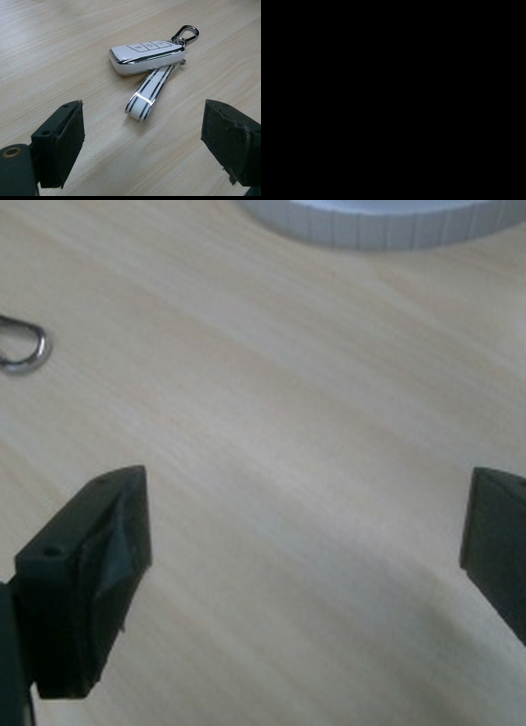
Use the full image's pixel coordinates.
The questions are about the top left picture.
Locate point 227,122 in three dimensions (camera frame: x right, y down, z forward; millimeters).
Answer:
(41, 10, 75)

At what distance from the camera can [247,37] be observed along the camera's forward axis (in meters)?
0.219

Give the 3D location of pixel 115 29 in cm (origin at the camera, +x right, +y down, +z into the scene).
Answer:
(-1.8, -7.9, 20.5)

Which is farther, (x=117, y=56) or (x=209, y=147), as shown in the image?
(x=117, y=56)

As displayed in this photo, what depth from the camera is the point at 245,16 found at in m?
0.243

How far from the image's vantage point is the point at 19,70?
0.165 meters

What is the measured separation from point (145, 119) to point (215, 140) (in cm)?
7.1

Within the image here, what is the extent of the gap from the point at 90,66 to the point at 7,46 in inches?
3.52

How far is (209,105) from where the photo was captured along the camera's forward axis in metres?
0.090

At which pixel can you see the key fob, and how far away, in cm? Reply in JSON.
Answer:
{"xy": [146, 57], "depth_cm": 15.2}

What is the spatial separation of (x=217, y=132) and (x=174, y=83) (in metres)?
0.094

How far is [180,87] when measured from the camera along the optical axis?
6.66 inches

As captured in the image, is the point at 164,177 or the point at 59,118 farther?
the point at 164,177

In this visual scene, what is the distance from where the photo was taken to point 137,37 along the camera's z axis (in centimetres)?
20.1

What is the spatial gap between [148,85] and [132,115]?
2.9 centimetres

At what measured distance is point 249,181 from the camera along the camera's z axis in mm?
66

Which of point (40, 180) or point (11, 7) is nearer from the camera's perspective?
point (40, 180)

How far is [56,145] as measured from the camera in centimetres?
6.6
